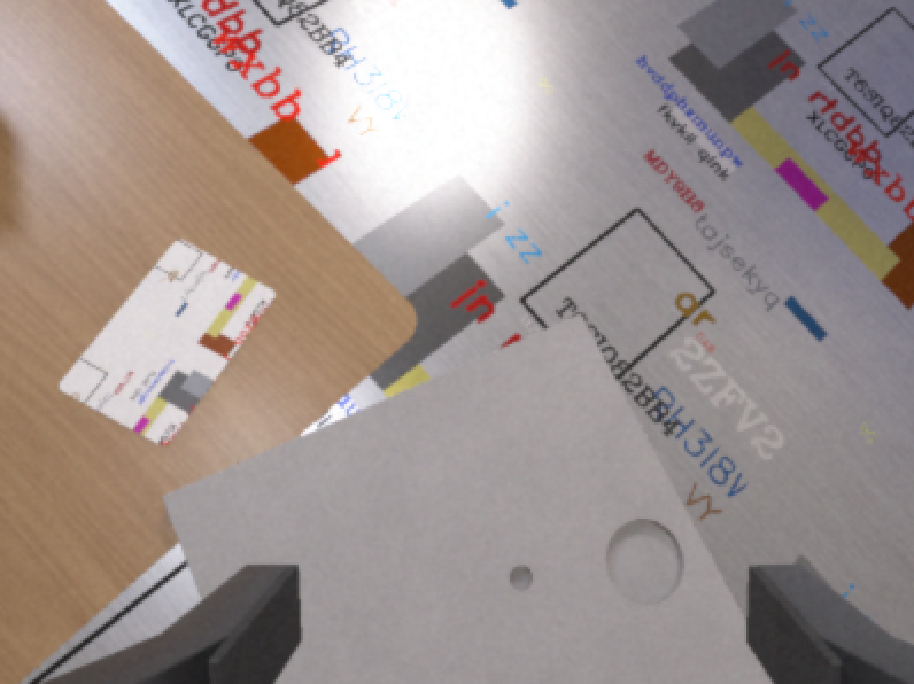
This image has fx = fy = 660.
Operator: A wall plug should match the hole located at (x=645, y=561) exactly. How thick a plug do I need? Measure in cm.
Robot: 4 centimetres.
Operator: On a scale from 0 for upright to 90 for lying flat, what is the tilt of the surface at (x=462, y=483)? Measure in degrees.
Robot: 90°.
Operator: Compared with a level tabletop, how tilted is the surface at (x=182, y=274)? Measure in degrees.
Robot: 0°.
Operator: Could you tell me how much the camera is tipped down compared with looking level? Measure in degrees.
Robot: 71°.
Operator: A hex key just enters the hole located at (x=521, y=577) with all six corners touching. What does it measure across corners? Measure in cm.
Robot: 1 centimetre.
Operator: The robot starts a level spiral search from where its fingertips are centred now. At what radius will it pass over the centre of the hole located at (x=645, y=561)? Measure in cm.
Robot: 10 centimetres.
